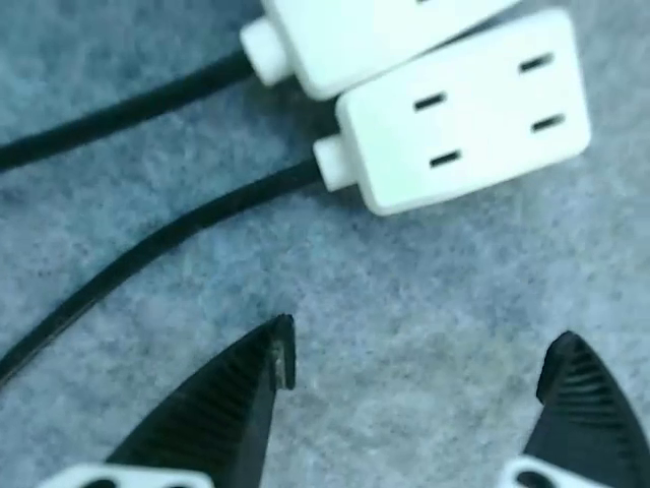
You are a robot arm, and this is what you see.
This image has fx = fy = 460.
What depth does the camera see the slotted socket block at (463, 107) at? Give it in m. 0.092m.
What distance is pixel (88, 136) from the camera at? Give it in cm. 10.0cm.
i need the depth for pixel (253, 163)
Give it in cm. 10.9cm.
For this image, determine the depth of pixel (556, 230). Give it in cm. 11.7cm.
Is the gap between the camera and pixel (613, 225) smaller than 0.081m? Nope.
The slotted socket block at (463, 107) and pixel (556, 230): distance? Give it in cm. 4.6cm.
